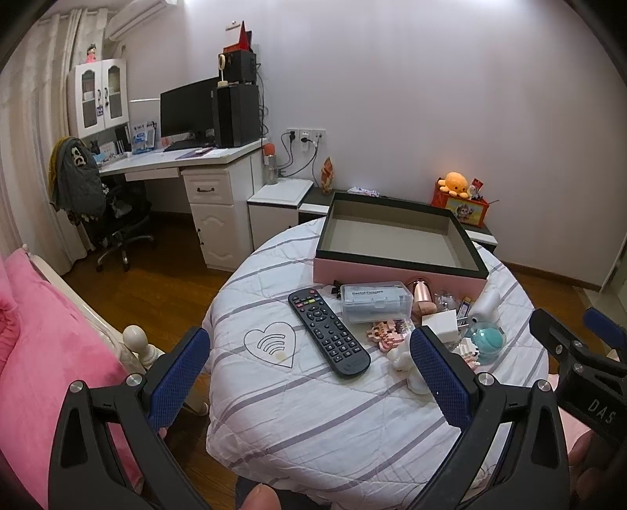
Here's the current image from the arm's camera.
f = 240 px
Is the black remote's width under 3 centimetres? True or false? False
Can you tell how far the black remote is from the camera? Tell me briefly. About 28.4 centimetres.
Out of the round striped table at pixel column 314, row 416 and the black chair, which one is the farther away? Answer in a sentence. The black chair, it's more distant.
